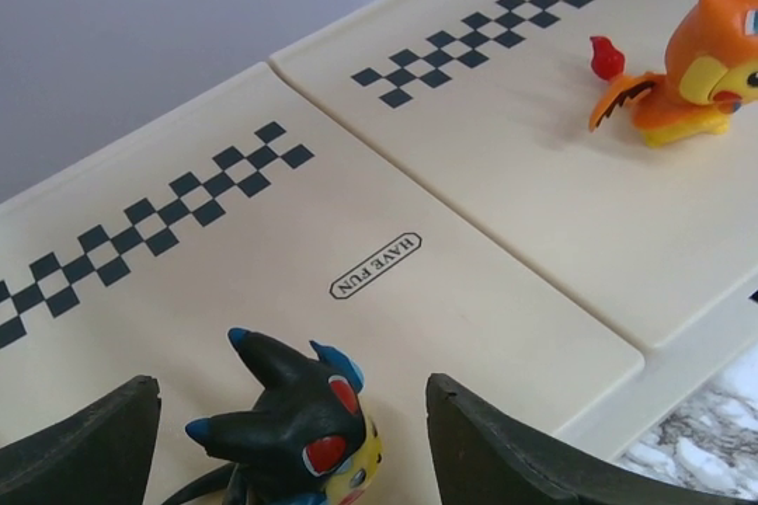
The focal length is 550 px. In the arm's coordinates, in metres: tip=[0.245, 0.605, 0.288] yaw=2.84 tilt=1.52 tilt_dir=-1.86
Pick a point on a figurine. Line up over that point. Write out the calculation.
Figurine: at (691, 100)
Where the gripper would land: (289, 390)
Offset right in the picture ~ 0.143 m
Offset up in the picture ~ 0.103 m
Picture right, in the arm's axes = (cos(yaw), sin(yaw)) = (cos(2.84), sin(2.84)) = (-0.955, 0.297)
Picture up, in the arm's axes = (-sin(yaw), cos(yaw)) = (-0.297, -0.955)
Move = offset right * picture right + offset up * picture up = 0.143 * (-0.955, 0.297) + 0.103 * (-0.297, -0.955) = (-0.167, -0.056) m
Target = tip + move = (0.245, 0.605) + (-0.167, -0.056) = (0.078, 0.549) m
Distance to move = sqrt((-0.167)**2 + (-0.056)**2) = 0.176 m
Lined up to begin with (within 0.02 m)? 0.176 >= 0.02, so no
